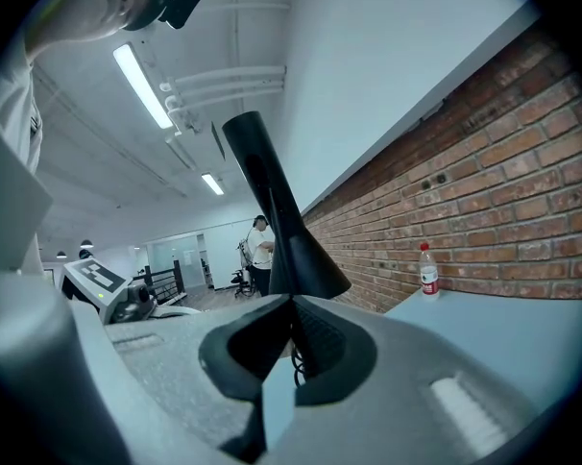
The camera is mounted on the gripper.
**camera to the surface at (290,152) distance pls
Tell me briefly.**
About 1.53 m.

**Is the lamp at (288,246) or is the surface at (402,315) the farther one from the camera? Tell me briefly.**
The more distant is the surface at (402,315).

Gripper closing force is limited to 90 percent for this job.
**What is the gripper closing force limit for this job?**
90 percent

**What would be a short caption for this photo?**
Gripper holding a black flared object

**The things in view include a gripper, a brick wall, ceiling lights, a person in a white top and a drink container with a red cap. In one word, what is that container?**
Bottle

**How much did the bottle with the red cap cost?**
Can't tell from the photo

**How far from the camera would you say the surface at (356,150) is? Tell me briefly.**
The surface at (356,150) sits about 0.60 m away.

